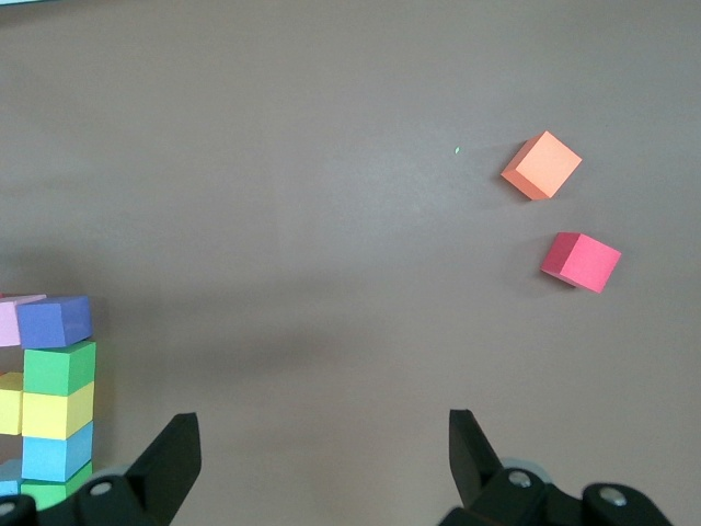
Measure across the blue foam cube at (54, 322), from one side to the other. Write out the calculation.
Real size ≈ 6.4 cm
Edge pixels: (51, 298), (58, 346)
Size in pixels = √((58 − 51)² + (346 − 298)²) = 49 px
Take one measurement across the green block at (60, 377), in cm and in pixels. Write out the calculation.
Real size ≈ 6.3 cm
Edge pixels: (60, 347), (60, 395)
Size in pixels = 395 − 347 = 48 px
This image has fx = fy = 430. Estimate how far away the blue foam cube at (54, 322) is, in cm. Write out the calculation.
Depth = focal length × real size / size in pixels = 430 × 6.4 / 49 = 56.2 cm
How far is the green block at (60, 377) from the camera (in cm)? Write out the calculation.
Depth = focal length × real size / size in pixels = 430 × 6.3 / 48 = 56.4 cm
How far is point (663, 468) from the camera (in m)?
0.64
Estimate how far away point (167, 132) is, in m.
0.59
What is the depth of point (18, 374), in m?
0.62
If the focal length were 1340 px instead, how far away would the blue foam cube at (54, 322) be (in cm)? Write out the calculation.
Depth = focal length × real size / size in pixels = 1340 × 6.4 / 49 = 175.0 cm
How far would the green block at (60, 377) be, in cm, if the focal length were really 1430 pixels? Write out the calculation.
Depth = focal length × real size / size in pixels = 1430 × 6.3 / 48 = 187.7 cm
